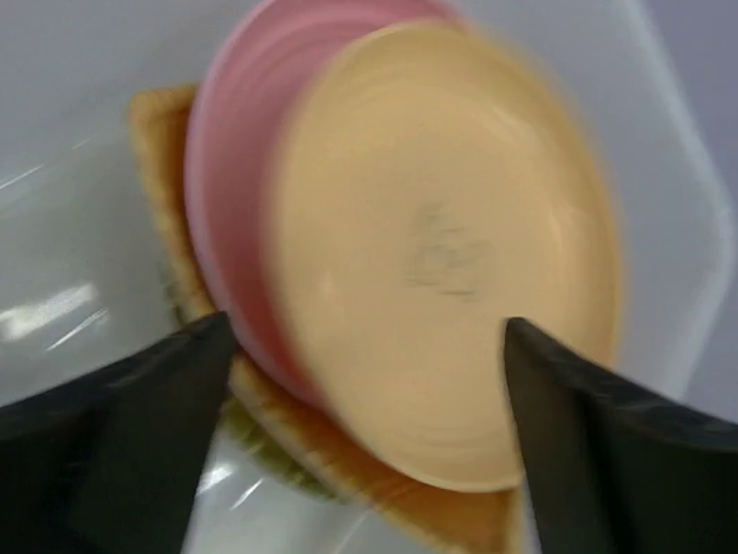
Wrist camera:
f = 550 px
- From the camera's point of view, is the woven bamboo tray at (158, 136) more than 4 inches away?
(1) Yes
(2) No
- 1
- Which lies at the greater depth: the spot at pixel (562, 386) or the pink plate at (235, 164)?
(1) the spot at pixel (562, 386)
(2) the pink plate at (235, 164)
- 2
- Checking: how far is the pink plate at (235, 164) from the woven bamboo tray at (158, 136)?
(1) 3.5 inches
(2) 1.1 inches
(3) 0.6 inches
(4) 1.9 inches
- 2
- The spot at pixel (562, 386) is how far from the spot at pixel (298, 517)?
(1) 1.3 inches
(2) 4.7 inches
(3) 8.8 inches
(4) 2.5 inches
- 3
- Please verify whether the lens is less than 30 inches from the spot at pixel (669, 118).
(1) No
(2) Yes
- 2
